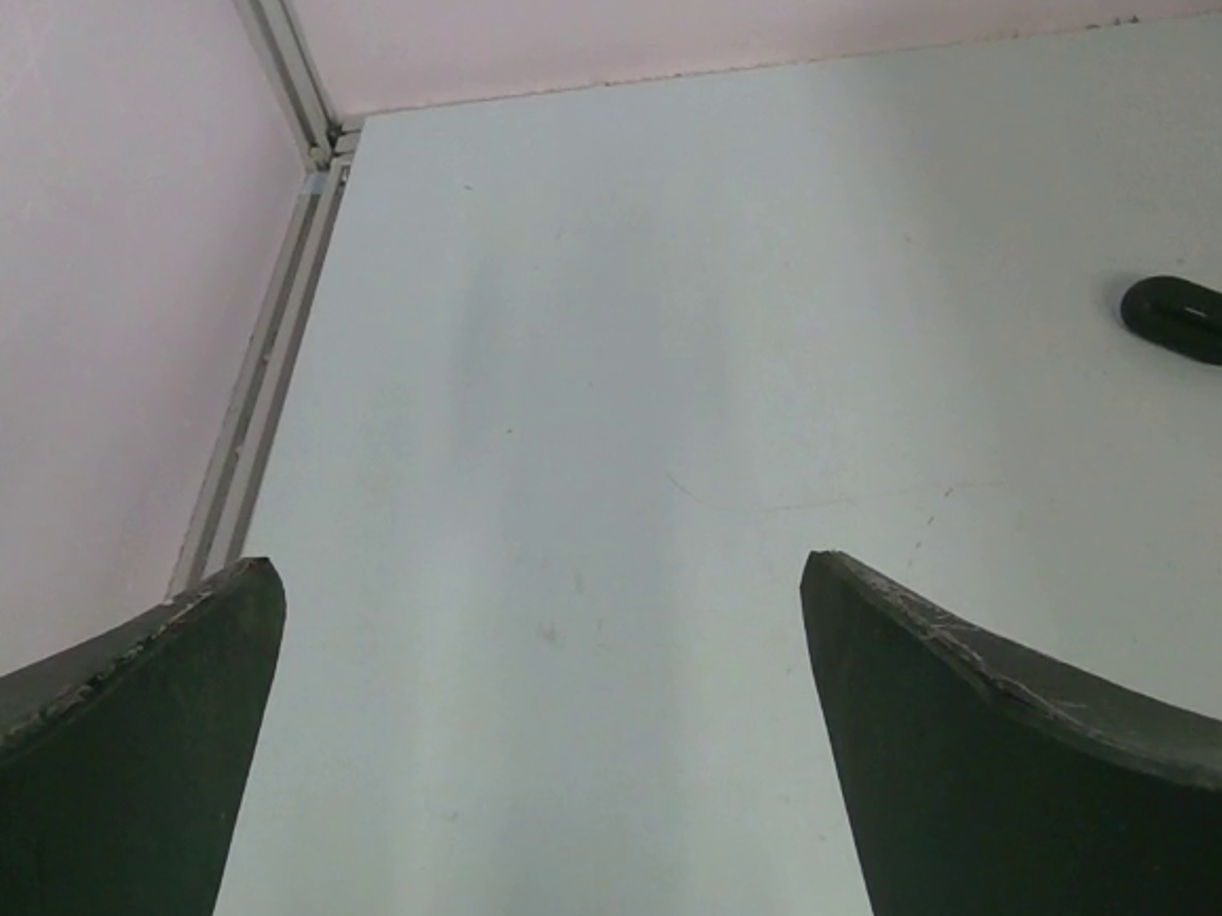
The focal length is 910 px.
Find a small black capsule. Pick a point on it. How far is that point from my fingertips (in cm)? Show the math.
Where the fingertips would meet: pixel (539, 576), depth ≈ 14.9 cm
Small black capsule: pixel (1178, 315), depth ≈ 45.9 cm
Forward = object depth - fingertip depth = 45.9 - 14.9 = 31.0 cm
Right of the fingertips ≈ 32.2 cm
Down from the fingertips ≈ -9.2 cm
Total distance = √(forward² + right² + down²) = √(31.0² + 32.2² + (-9.2)²) = 45.6 cm
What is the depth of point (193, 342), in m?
0.590
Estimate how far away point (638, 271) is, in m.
0.572
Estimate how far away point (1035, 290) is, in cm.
51.1
